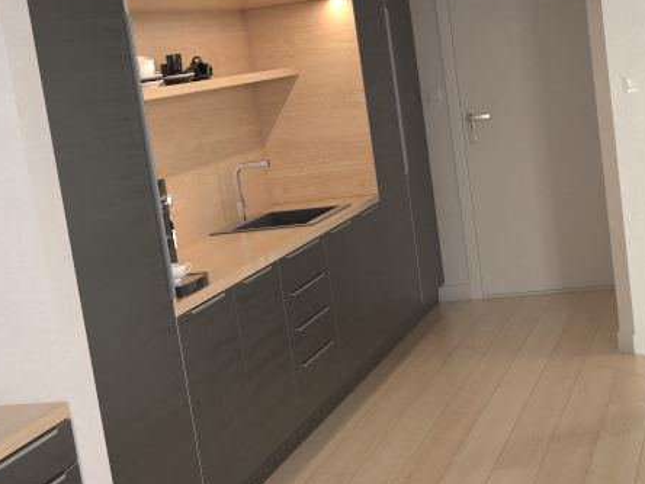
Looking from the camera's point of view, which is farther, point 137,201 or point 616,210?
point 616,210

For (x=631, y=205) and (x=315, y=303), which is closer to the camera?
(x=315, y=303)

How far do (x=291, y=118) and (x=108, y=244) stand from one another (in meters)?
3.01

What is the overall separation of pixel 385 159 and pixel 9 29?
363cm

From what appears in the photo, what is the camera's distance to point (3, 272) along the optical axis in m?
3.58

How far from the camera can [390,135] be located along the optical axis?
23.1 ft

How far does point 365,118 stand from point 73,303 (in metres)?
3.25

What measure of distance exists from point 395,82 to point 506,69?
2.63 ft

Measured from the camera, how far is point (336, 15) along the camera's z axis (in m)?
6.62

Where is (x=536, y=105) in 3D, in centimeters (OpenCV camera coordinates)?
(127, -81, 761)

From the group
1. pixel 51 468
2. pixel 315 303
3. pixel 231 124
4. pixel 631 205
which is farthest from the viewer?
pixel 231 124

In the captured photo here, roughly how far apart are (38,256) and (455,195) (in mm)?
4612

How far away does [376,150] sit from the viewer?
677 cm

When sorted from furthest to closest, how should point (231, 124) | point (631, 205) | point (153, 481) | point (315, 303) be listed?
point (231, 124), point (631, 205), point (315, 303), point (153, 481)

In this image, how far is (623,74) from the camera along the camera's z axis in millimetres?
5941

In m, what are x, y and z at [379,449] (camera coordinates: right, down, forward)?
(0.23, 0.84, 5.20)

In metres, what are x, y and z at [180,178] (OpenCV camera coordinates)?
(-0.64, -0.29, 5.85)

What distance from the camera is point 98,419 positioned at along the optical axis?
3.73 m

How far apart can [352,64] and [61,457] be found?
3.56 meters

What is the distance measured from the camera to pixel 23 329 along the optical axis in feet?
11.8

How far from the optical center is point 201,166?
6.07 m

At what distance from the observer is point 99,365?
3.77 meters

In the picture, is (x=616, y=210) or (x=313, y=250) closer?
(x=313, y=250)
